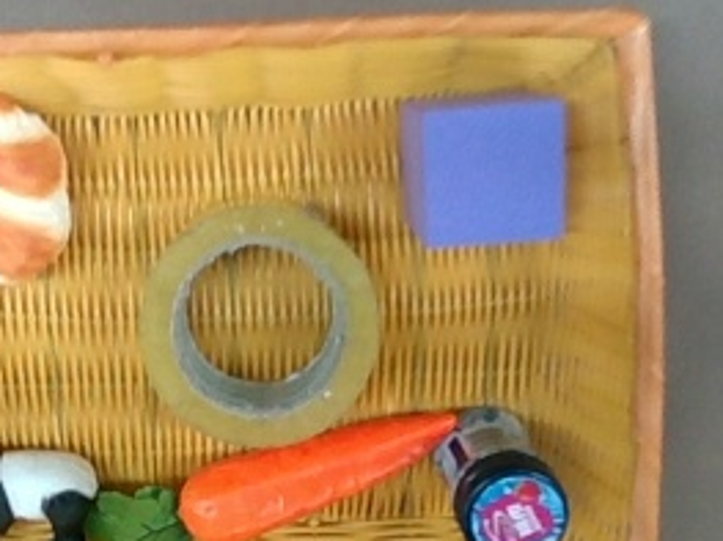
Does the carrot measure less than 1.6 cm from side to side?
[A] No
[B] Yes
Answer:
[A]
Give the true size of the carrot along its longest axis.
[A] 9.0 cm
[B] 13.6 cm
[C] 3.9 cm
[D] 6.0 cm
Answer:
[B]
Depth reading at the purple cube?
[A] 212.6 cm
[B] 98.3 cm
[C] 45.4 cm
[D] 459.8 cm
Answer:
[C]
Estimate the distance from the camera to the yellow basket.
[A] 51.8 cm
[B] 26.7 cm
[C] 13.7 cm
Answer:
[A]
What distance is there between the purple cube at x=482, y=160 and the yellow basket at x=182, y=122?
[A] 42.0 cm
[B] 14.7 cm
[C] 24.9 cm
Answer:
[B]
